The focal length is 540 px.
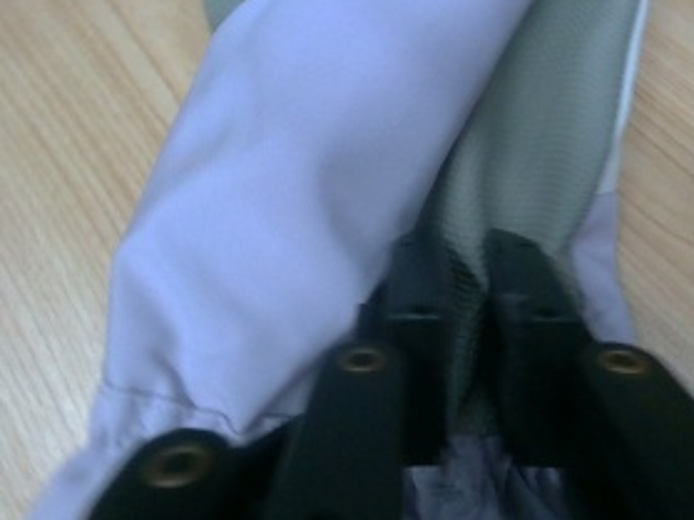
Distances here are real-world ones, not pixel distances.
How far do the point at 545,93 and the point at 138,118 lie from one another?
0.327 feet

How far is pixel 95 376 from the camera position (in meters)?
0.122

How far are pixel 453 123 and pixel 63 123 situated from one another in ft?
0.346

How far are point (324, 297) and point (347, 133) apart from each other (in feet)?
0.084

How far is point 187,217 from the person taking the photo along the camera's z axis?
86 millimetres

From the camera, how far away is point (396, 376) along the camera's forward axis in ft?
0.221

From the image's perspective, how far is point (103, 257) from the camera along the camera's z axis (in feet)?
0.430

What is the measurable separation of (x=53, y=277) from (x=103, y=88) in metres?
0.051

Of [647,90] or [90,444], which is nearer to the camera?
[90,444]

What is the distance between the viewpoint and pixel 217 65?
0.092 meters

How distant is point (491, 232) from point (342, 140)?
33 mm

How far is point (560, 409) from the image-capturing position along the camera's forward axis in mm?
74

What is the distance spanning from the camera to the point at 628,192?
12.1cm

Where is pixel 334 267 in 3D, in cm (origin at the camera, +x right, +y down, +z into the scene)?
(-0.2, 0.1, 8.5)

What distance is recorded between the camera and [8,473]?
4.63 inches

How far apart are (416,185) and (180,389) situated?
51 millimetres

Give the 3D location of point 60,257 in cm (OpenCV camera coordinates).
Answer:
(-6.5, -0.1, 13.2)

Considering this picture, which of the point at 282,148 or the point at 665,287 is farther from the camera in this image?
the point at 665,287

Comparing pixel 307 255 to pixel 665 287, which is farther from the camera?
pixel 665 287

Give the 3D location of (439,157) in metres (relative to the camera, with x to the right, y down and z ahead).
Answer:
(0.016, -0.017, 0.090)

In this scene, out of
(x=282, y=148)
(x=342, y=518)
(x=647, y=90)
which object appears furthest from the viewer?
(x=647, y=90)

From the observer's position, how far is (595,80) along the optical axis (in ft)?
0.361

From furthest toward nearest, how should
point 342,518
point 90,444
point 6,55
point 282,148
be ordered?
point 6,55 → point 90,444 → point 282,148 → point 342,518
